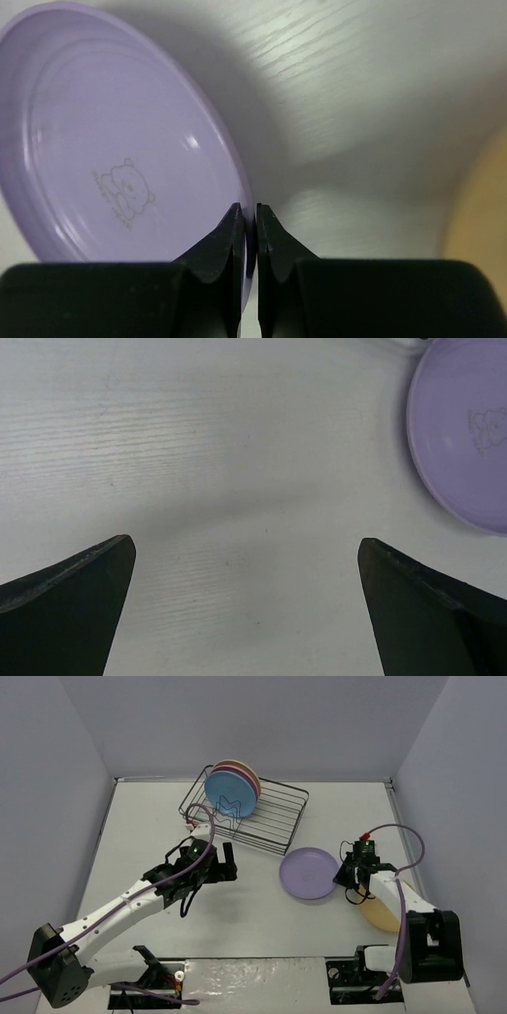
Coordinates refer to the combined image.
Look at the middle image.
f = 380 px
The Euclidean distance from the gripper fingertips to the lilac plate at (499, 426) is 32.3 cm.
